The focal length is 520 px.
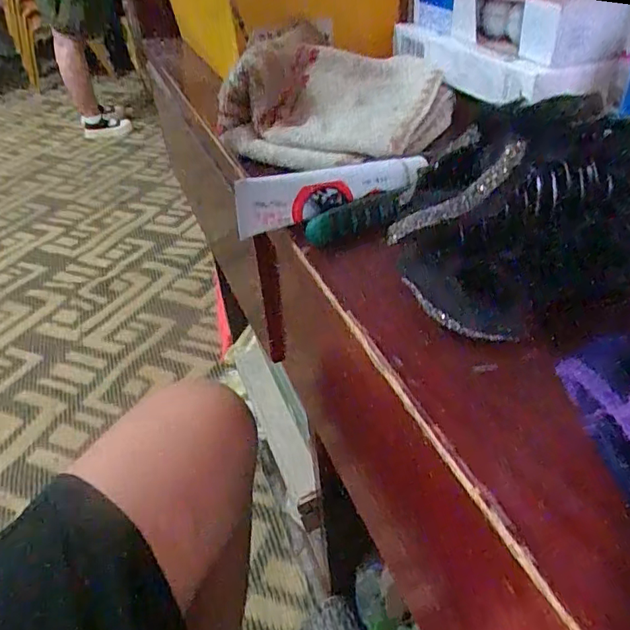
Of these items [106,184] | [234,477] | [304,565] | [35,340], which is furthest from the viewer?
[106,184]

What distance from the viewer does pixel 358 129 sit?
14.53 inches

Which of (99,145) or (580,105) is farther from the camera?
(99,145)

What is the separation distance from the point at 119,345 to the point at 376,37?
1.020 m

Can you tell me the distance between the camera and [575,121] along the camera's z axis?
23.3cm

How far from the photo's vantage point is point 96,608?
0.393 metres

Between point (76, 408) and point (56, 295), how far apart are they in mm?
489

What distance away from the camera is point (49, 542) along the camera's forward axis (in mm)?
386

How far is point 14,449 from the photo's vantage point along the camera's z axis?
1148 millimetres

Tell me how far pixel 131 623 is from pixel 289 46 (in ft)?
1.629

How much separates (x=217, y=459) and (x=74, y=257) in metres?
1.481

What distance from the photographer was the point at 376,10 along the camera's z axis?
62.0cm

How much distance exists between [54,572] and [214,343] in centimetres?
97.8

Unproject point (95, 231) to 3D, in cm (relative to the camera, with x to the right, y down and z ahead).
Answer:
(-75.9, -28.9, 180.8)

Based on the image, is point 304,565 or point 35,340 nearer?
point 304,565

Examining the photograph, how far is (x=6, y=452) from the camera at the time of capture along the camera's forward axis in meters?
1.141

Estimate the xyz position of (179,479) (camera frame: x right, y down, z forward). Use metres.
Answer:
(-0.118, 0.144, 0.457)

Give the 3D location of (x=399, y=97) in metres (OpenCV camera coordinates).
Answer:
(0.065, -0.167, 0.402)

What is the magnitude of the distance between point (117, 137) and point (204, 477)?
227.2 cm

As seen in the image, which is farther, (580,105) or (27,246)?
(27,246)

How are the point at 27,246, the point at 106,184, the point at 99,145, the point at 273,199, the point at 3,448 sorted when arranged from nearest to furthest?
1. the point at 273,199
2. the point at 3,448
3. the point at 27,246
4. the point at 106,184
5. the point at 99,145

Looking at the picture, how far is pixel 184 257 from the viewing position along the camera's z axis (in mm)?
1681

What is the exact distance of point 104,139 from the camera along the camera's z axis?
2.353m
